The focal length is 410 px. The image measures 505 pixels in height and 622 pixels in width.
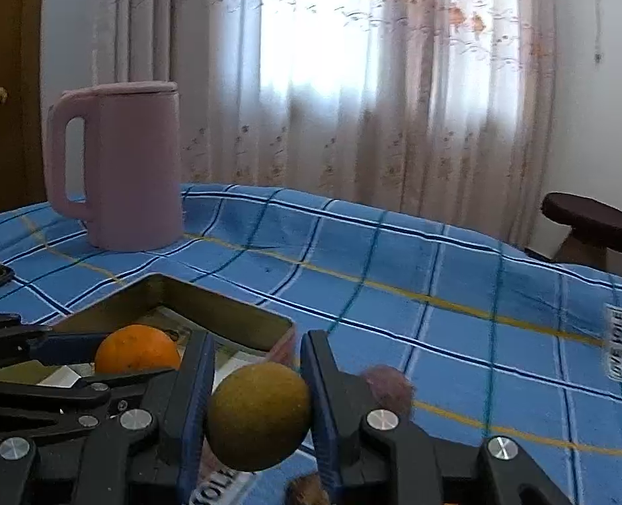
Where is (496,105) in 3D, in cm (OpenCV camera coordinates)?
(98.2, -74.0, 185.5)

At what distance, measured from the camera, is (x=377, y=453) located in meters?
0.074

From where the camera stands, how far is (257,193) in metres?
0.565

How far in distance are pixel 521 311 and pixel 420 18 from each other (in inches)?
53.49

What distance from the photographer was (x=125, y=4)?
0.822 meters

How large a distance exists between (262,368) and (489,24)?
2099 millimetres

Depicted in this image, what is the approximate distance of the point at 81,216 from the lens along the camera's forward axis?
461 mm

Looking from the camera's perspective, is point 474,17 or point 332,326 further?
point 474,17

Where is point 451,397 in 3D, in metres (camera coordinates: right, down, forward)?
(0.114, 0.115, 0.297)

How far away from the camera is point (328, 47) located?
4.072 ft

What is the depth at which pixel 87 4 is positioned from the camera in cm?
77.8

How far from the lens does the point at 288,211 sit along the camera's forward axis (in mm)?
531

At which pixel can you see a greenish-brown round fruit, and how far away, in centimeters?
(260, 418), 8.7 centimeters

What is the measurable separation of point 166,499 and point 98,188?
0.480 metres

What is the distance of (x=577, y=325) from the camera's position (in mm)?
365

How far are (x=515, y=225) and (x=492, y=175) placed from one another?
0.460 m

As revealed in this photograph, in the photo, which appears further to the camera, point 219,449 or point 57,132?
point 57,132

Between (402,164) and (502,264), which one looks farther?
(402,164)
